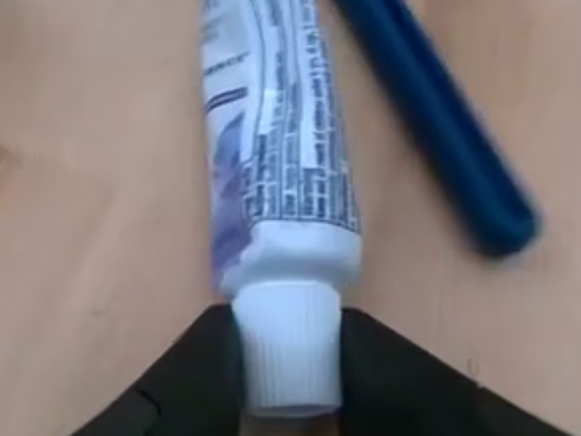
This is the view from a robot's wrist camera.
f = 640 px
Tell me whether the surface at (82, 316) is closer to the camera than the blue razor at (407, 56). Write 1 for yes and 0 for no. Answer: 1
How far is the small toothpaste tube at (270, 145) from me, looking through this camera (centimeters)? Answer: About 10.3 cm from the camera.
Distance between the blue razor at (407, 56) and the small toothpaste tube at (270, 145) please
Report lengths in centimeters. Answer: roughly 4.5 cm
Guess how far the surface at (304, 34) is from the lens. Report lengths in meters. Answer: It's about 0.111 m away.
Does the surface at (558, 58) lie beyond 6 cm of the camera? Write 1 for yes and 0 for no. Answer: 1
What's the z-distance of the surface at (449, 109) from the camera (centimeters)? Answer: 12.8 cm or so.
